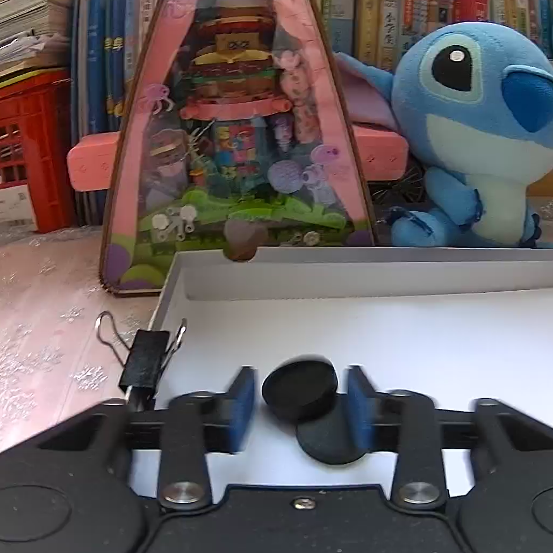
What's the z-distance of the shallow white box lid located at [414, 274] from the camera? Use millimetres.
243 millimetres
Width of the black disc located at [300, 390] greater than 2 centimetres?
yes
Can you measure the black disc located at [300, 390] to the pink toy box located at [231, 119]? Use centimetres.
15.2 centimetres
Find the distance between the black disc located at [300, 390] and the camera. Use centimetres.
16.9 centimetres
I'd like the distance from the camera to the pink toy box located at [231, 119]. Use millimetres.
214 millimetres
